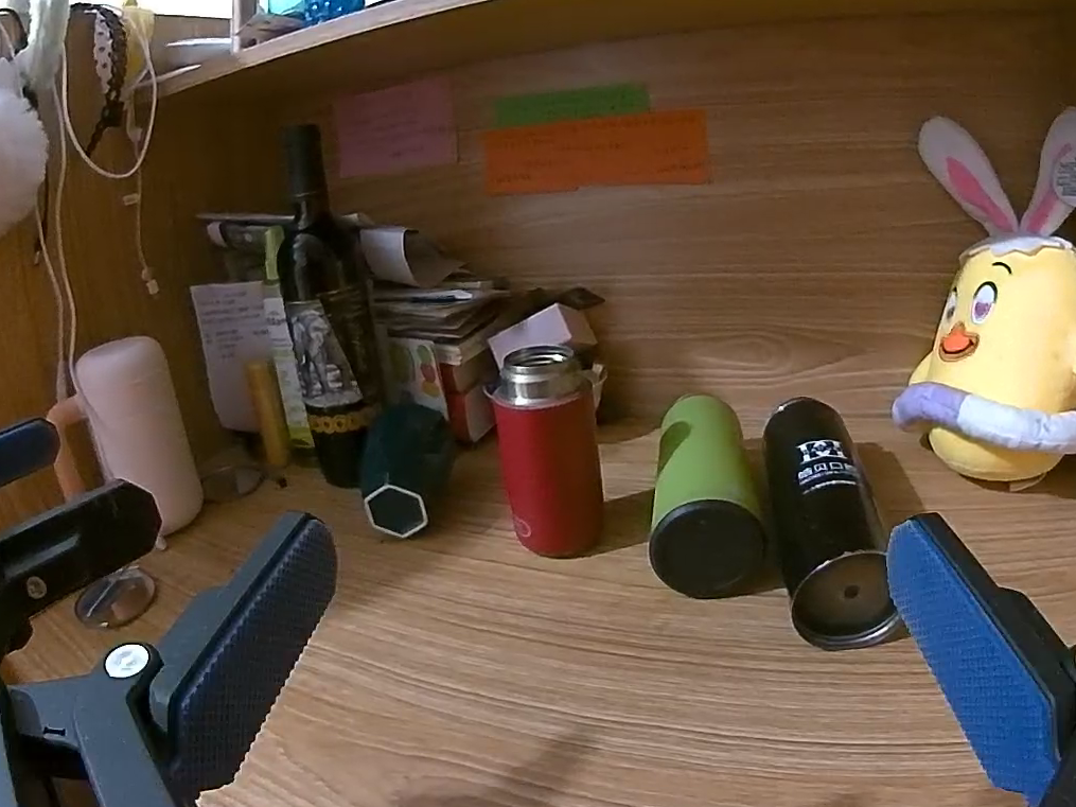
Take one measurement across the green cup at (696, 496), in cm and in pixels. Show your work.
Physical span ≈ 5.8 cm
Endpoints: (654, 496), (757, 496)
Span in the image = 757 − 654 = 103 px
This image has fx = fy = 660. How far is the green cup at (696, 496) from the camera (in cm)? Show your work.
Depth = focal length × physical span / span in the image = 660 × 5.8 / 103 = 37.2 cm
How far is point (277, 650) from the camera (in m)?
0.08
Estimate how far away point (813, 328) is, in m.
0.56
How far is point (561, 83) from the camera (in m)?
0.56
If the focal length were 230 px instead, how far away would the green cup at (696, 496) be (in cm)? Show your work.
Depth = focal length × physical span / span in the image = 230 × 5.8 / 103 = 13.0 cm
